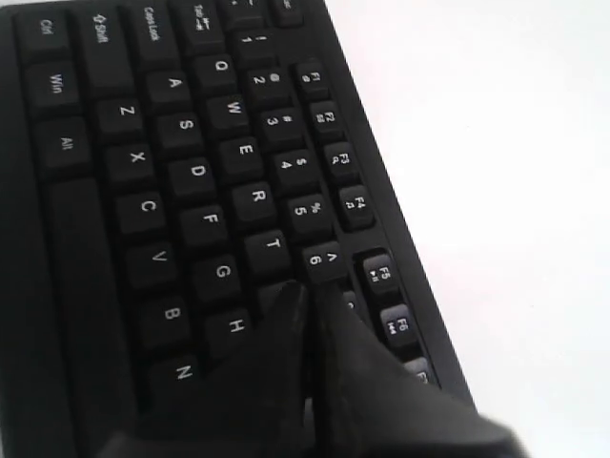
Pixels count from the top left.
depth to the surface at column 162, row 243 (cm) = 16
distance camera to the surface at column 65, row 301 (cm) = 15
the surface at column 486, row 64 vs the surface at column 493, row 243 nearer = surface at column 493, row 243
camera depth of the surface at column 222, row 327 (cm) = 15
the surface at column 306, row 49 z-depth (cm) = 20
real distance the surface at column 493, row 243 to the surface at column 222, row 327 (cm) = 13
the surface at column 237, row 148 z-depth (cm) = 18
